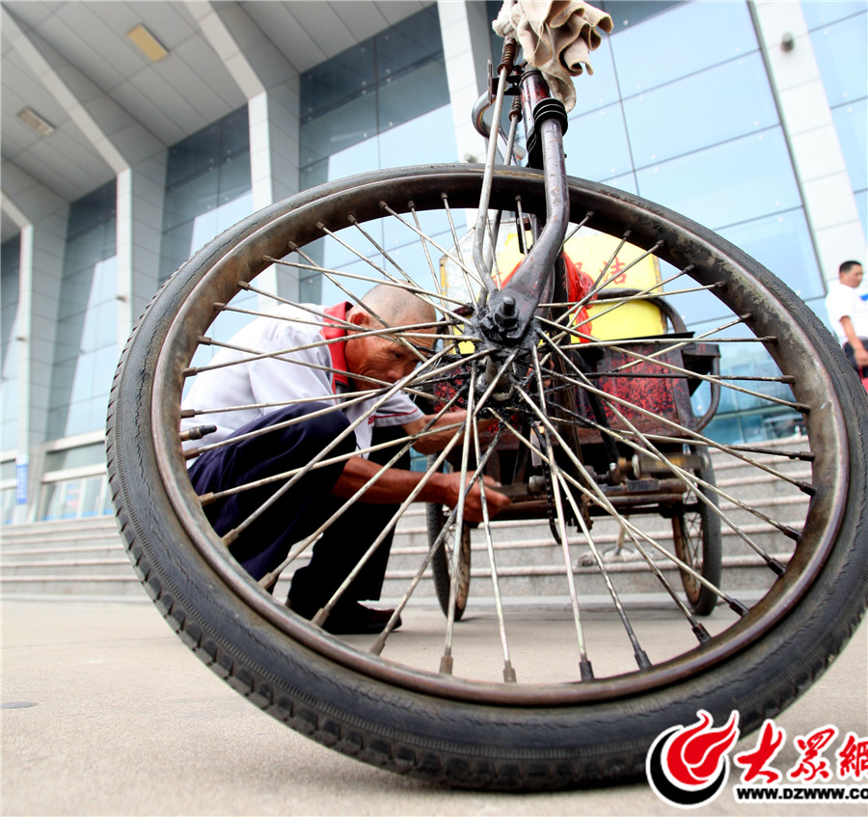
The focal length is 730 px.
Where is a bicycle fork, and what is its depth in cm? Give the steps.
Position in the image: (549, 243)
Edges: (512, 345), (541, 73)
Size in pixels = sqrt((541 - 512)**2 + (345 - 73)**2) = 274 px
Actual size ~ 38.3 cm
Distance = focal length * actual size / size in pixels = 730 * 38.3 / 274 = 102.0 cm
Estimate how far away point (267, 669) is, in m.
0.722
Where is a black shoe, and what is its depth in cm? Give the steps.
Position in the image: (352, 619)
Edges: (286, 606), (400, 623)
Size in pixels = sqrt((400 - 286)**2 + (623 - 606)**2) = 115 px
Actual size ~ 28.6 cm
Distance = focal length * actual size / size in pixels = 730 * 28.6 / 115 = 181.5 cm
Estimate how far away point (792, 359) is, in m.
0.964
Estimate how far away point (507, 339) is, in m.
0.976
